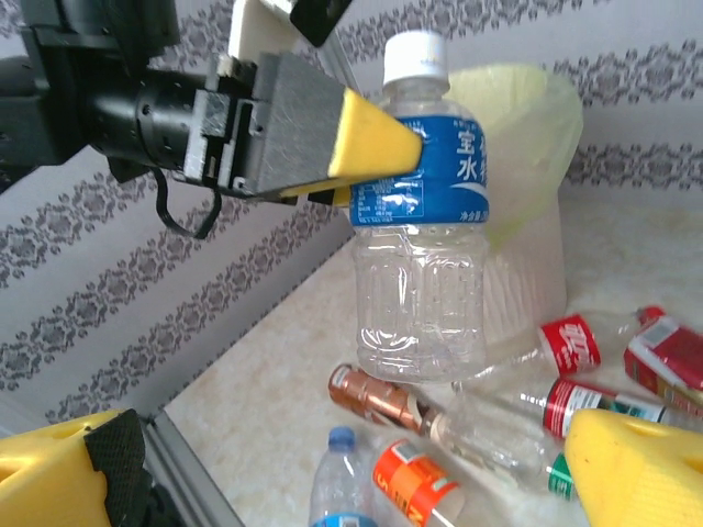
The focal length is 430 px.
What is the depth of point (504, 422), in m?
0.459
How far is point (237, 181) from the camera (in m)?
0.190
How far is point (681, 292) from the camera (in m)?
0.520
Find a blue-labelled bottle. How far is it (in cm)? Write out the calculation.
Location: (421, 246)
Endpoints: (419, 31), (419, 381)
Size in the image = 381 - 31 = 350 px
Real size ≈ 15.8 cm
Depth = focal length * real size / size in the image = 430 * 15.8 / 350 = 19.4 cm
